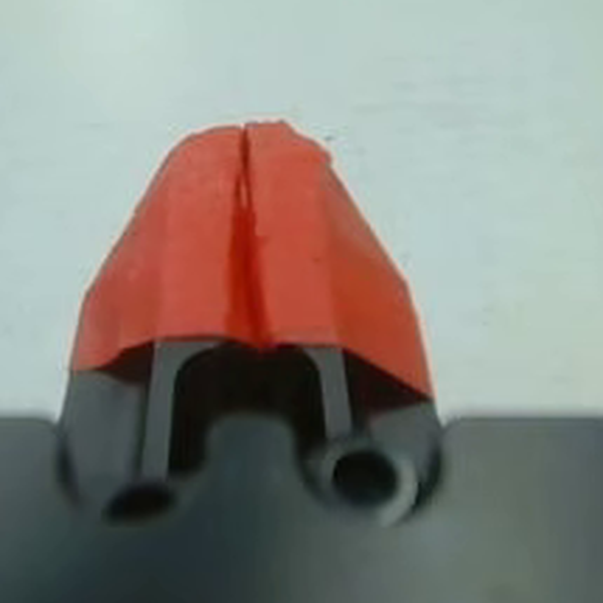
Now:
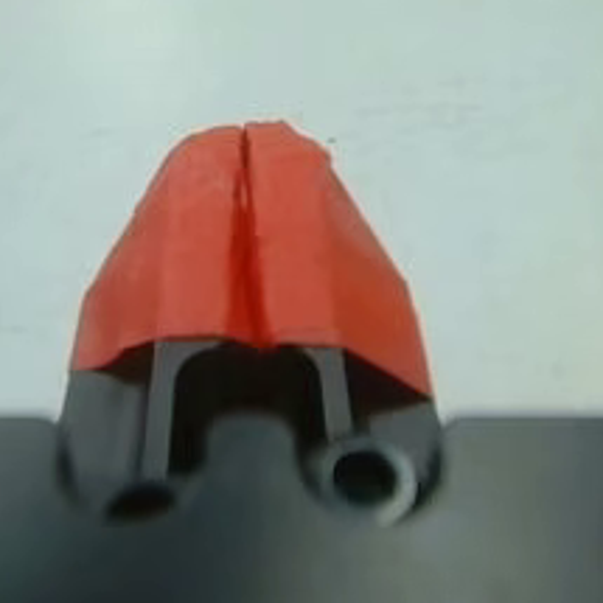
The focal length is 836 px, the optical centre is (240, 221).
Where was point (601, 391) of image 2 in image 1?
[602, 392]
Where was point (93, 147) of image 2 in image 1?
[87, 140]
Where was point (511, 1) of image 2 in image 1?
out of view
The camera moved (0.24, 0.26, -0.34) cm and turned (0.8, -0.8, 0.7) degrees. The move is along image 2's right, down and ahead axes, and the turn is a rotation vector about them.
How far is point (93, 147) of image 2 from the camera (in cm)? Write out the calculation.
Match in image 1: (87, 140)
Lens distortion: small
Corrected for the turn = (87, 140) rotated by (-0.8, 0.8, -0.7) degrees = (98, 154)
Disparity in y = 154 - 147 = 7 px, too small to triangulate
Depth ≈ 29.3 cm
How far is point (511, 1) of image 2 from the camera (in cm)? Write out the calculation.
Match in image 1: out of view, so can't triangulate
Depth ≈ 33.3 cm
